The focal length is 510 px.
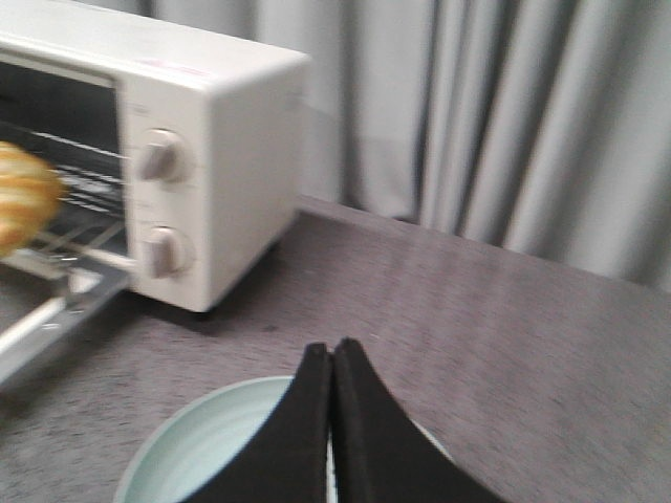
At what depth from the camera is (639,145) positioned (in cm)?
59.7

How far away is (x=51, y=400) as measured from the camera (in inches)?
13.56

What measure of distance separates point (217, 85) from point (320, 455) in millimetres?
306

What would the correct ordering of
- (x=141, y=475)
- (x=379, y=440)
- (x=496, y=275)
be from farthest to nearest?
1. (x=496, y=275)
2. (x=141, y=475)
3. (x=379, y=440)

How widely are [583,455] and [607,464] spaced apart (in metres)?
0.017

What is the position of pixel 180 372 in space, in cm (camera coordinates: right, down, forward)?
(-11.8, 9.9, 38.5)

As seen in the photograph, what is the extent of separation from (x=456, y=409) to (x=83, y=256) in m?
0.323

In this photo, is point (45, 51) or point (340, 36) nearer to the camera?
point (45, 51)

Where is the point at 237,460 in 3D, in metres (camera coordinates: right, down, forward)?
(-0.014, 0.030, 0.071)

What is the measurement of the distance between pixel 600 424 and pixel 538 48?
396 mm

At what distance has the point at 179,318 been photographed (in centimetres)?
43.8

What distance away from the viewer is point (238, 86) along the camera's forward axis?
357mm

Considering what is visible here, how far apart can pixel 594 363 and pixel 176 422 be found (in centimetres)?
37.4

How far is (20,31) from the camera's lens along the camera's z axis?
0.371 metres

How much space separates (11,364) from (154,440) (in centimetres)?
10.7

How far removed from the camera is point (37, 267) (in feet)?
1.325

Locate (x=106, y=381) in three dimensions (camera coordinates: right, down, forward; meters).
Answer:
(-0.165, 0.100, 0.366)

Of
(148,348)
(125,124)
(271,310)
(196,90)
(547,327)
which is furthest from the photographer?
(547,327)

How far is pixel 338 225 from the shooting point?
2.106 ft

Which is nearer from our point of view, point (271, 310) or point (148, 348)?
point (148, 348)

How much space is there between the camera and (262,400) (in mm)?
354

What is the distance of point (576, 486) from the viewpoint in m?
0.353

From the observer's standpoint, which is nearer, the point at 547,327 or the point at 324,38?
the point at 547,327
